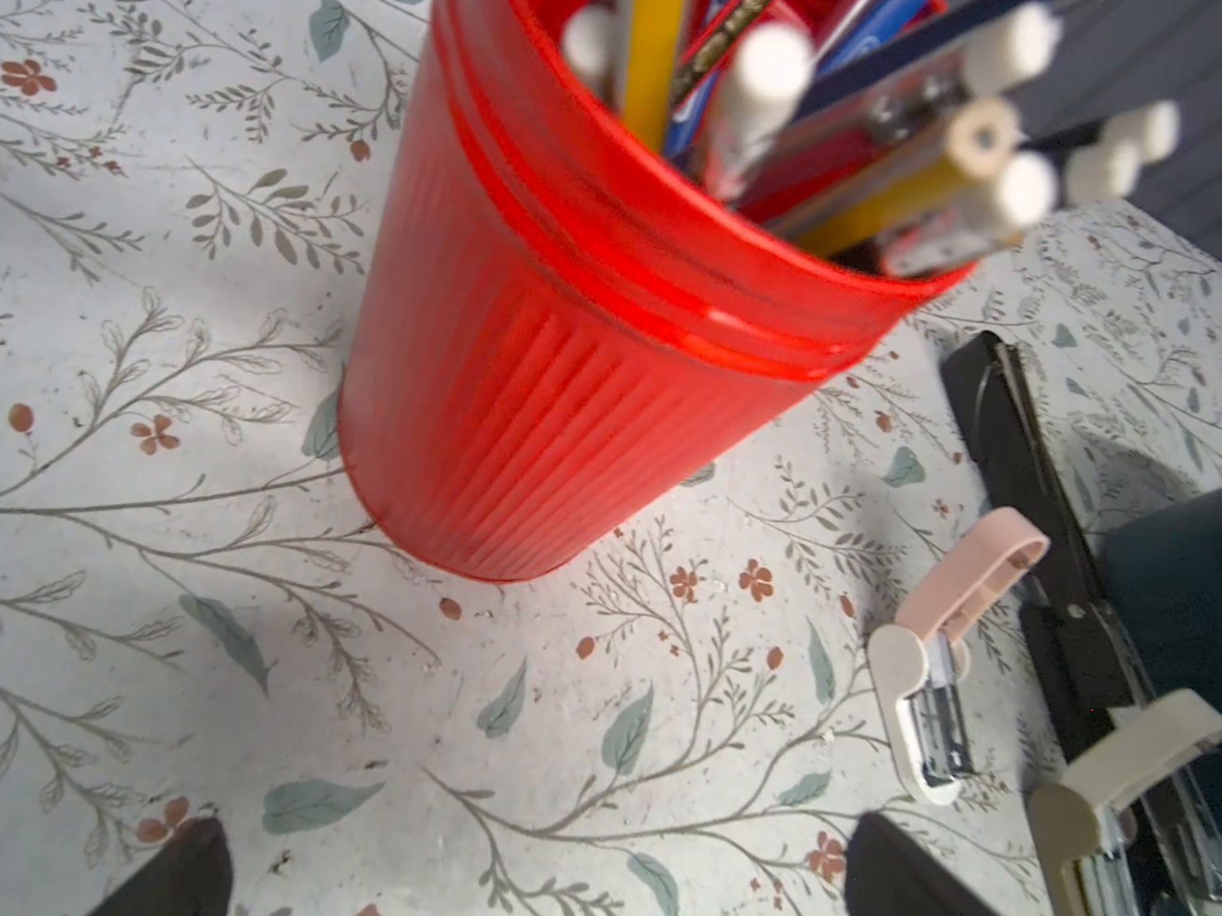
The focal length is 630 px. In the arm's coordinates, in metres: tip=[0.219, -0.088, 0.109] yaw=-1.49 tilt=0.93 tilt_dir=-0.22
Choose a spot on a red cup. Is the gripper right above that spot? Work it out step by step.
Red cup: pixel (561, 373)
Going straight down, the gripper lands at: (402, 824)
Offset right in the picture ≈ 0.000 m
Offset up in the picture ≈ 0.069 m
Picture right, in the arm's axes = (cos(yaw), sin(yaw)) = (cos(-1.49), sin(-1.49)) = (0.081, -0.997)
Picture up, in the arm's axes = (-sin(yaw), cos(yaw)) = (0.997, 0.081)
Move = offset right · picture right + offset up · picture up = 0.000 · (0.081, -0.997) + 0.069 · (0.997, 0.081) = (0.069, 0.006) m
Goal = tip + move = (0.219, -0.088) + (0.069, 0.006) = (0.288, -0.082) m
Length of the move = √(0.069² + 0.006²) = 0.069 m
Lined up (within 0.02 m)? 0.069 ≥ 0.02, so no
